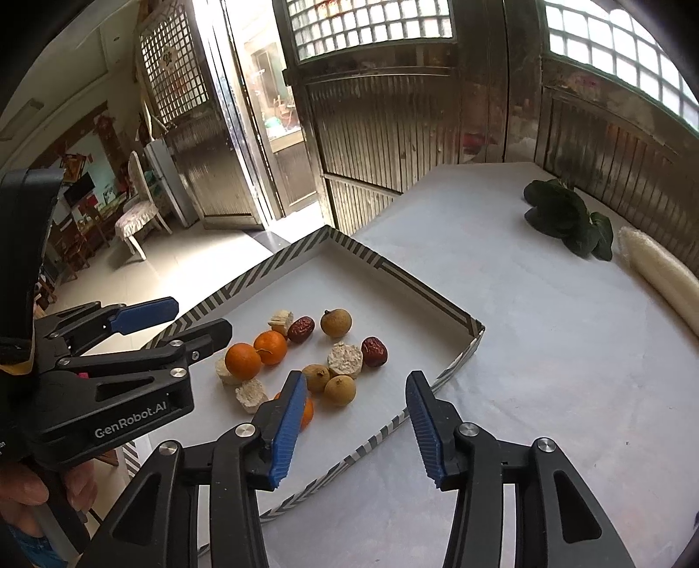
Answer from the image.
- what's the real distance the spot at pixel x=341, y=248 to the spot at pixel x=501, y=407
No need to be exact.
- 10 inches
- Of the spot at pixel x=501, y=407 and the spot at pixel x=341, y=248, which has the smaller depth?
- the spot at pixel x=501, y=407
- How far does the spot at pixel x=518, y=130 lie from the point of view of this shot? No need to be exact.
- 16 inches
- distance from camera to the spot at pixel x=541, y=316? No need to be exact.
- 9 inches
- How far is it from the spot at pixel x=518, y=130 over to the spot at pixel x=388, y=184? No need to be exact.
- 20 inches
